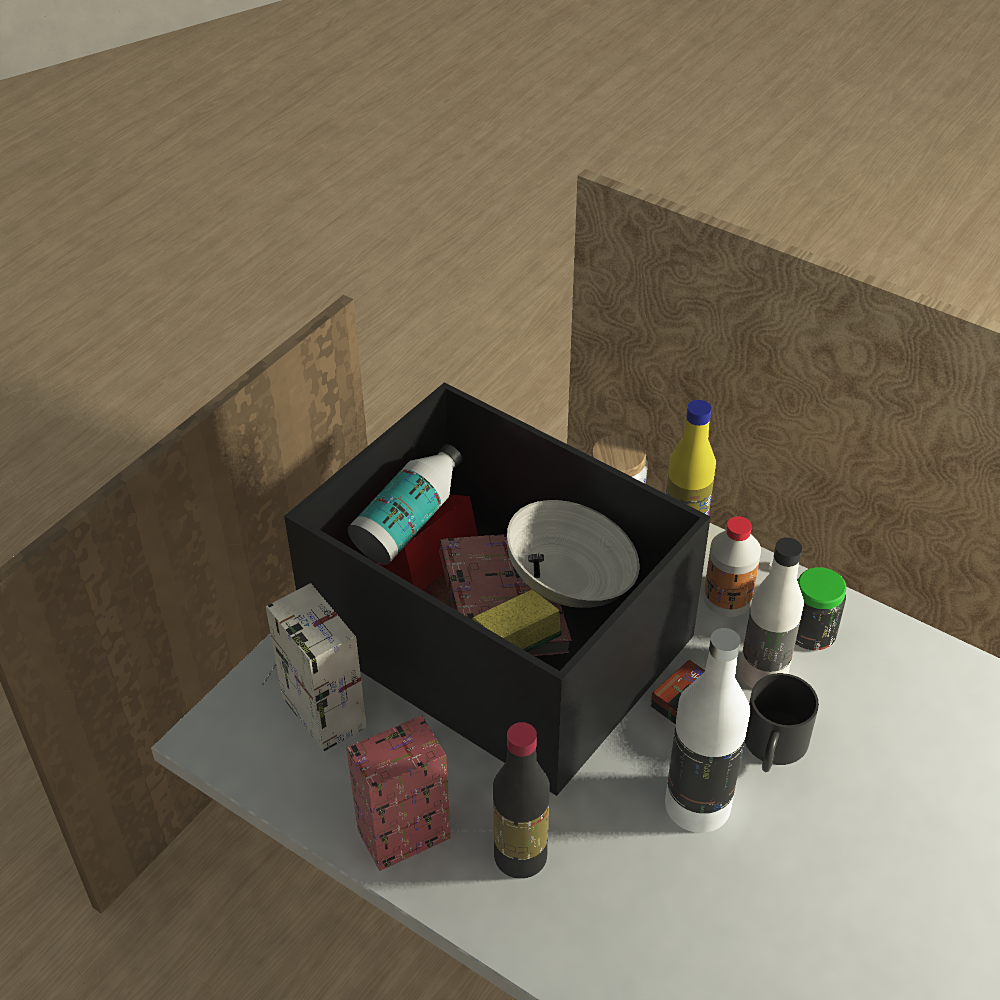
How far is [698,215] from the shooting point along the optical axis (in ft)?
6.564

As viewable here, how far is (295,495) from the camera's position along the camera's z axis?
2271 mm

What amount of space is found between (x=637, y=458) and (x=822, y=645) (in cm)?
33.1

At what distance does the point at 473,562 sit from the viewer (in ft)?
5.824

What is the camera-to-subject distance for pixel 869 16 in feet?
14.379

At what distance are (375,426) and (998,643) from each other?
1.441 meters

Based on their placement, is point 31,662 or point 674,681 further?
point 31,662

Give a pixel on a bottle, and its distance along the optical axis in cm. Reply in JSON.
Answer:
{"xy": [693, 460], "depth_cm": 184.7}

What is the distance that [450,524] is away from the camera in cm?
186.3

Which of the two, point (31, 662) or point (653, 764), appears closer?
point (653, 764)

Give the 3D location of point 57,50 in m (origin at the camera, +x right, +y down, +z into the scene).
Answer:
(-1.277, -1.298, 4.179)

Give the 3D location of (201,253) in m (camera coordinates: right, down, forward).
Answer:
(-0.732, -0.604, 3.548)

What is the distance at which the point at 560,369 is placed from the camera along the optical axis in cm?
323.4

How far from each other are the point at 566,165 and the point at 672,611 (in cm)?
231.6

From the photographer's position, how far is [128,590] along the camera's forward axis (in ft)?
6.592

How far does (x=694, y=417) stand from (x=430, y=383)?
1460 millimetres

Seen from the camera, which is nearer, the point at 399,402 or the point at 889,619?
the point at 889,619

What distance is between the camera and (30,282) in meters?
3.469
